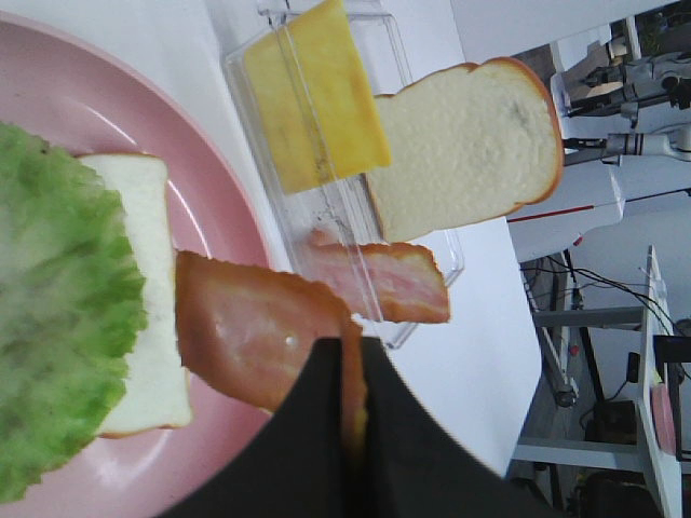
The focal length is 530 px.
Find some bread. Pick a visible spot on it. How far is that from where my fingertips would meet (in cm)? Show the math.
Where the fingertips would meet: pixel (343, 375), depth ≈ 12.1 cm
Bread: pixel (473, 135), depth ≈ 34.2 cm
Forward = object depth - fingertip depth = 34.2 - 12.1 = 22.1 cm
Right of the fingertips ≈ 8.3 cm
Down from the fingertips ≈ -9.6 cm
Total distance = √(forward² + right² + down²) = √(22.1² + 8.3² + (-9.6)²) = 25.5 cm
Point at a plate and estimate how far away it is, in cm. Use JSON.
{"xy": [70, 94], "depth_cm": 20.0}
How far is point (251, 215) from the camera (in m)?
0.241
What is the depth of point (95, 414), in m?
0.180
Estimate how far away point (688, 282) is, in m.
2.812
